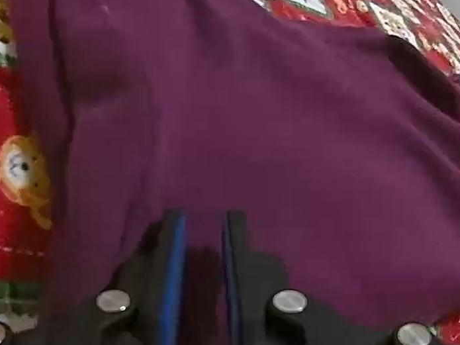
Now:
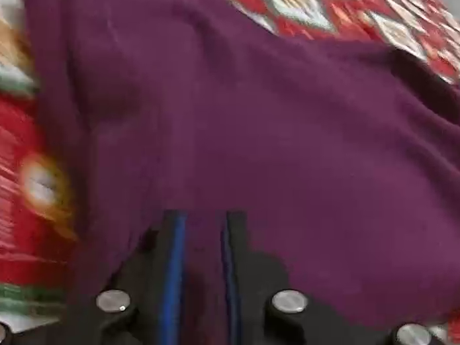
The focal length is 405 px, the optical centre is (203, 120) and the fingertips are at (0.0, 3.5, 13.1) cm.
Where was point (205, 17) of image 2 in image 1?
out of view
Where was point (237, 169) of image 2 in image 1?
[234, 156]
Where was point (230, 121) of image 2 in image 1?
[227, 104]
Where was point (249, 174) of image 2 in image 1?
[246, 162]
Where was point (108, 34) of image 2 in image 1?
[99, 10]
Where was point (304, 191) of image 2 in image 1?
[303, 183]
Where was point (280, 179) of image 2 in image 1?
[279, 168]
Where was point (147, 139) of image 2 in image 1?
[137, 122]
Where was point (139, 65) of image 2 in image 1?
[130, 42]
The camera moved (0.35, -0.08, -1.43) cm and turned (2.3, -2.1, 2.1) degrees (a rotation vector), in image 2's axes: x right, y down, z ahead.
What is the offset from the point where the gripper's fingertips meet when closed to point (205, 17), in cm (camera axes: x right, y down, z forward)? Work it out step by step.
Same point in image 1: out of view, so can't triangulate
Depth ≈ 24.7 cm
Right of the camera = (x − centre x) × depth ÷ focal length = (205 − 203) × 24.7 ÷ 405 = 0.1 cm
Down from the camera = (y − centre y) × depth ÷ focal length = (17 − 120) × 24.7 ÷ 405 = -6.3 cm
From the fingertips = (right, down, depth) − fingertips = (0.1, -6.3, 24.7) − (0.0, 3.5, 13.1) = (0.1, -9.8, 11.6) cm
Would the fingertips close on that exact spot? no
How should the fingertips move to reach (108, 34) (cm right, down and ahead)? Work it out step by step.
Same point in image 1: (99, 10)
Lens distortion: small
Corrected for the turn = (99, 10) rotated by (-2.3, 2.1, -2.1) degrees = (112, 32)
Shift in x = 112 − 108 = 4 px, too small to triangulate
Depth ≈ 20.1 cm
Right of the camera ≈ -4.9 cm
Down from the camera ≈ -4.4 cm
From the fingertips = (right, down, depth) − fingertips = (-4.9, -4.4, 20.1) − (0.0, 3.5, 13.1) = (-4.9, -7.9, 7.0) cm
Would the fingertips close on that exact spot? no
